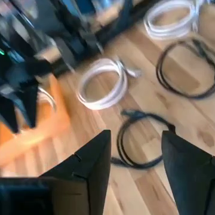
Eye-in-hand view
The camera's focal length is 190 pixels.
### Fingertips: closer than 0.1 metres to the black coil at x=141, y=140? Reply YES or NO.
NO

